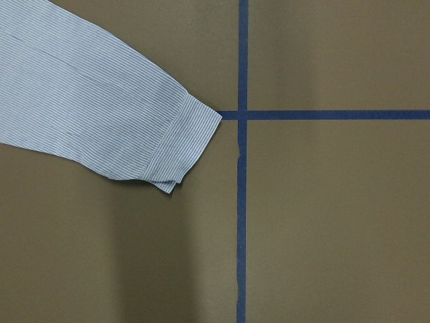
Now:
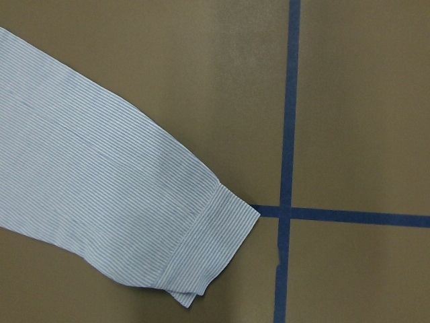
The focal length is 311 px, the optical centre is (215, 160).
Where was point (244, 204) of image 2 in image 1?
[209, 109]
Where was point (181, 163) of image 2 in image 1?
[155, 80]
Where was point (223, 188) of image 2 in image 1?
[191, 97]
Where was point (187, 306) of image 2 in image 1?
[168, 192]
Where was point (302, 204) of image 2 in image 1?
[255, 108]
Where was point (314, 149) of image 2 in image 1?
[263, 62]
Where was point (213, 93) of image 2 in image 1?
[178, 18]
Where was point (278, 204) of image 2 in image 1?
[237, 109]
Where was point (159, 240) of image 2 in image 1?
[142, 144]
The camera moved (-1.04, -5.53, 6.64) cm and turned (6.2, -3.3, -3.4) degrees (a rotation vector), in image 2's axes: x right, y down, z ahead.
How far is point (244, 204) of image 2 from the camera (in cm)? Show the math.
Same point in image 1: (209, 109)
Lens distortion: small
With the camera's turn undone = (209, 109) rotated by (-6.2, 3.3, 3.4) degrees = (229, 143)
Disparity in y = 143 - 204 = -61 px
Pixels from centre = 143 - 160 = -17 px
Depth = (focal length * move down - pixels from centre * move ahead) / disparity = (311 * (-5.53) - (-17) * 6.64) / (-61) = (-1719.83 - (-112.88)) / (-61) = -1606.95 / (-61) = 26.3 cm
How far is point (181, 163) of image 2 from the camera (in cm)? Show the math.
Same point in image 1: (155, 80)
Lens distortion: small
With the camera's turn undone = (155, 80) rotated by (-6.2, 3.3, 3.4) degrees = (178, 113)
Disparity in y = 113 - 163 = -50 px
Pixels from centre = 113 - 160 = -47 px
Depth = (focal length * move down - pixels from centre * move ahead) / disparity = (311 * (-5.53) - (-47) * 6.64) / (-50) = (-1719.83 - (-312.08)) / (-50) = -1407.75 / (-50) = 28.2 cm
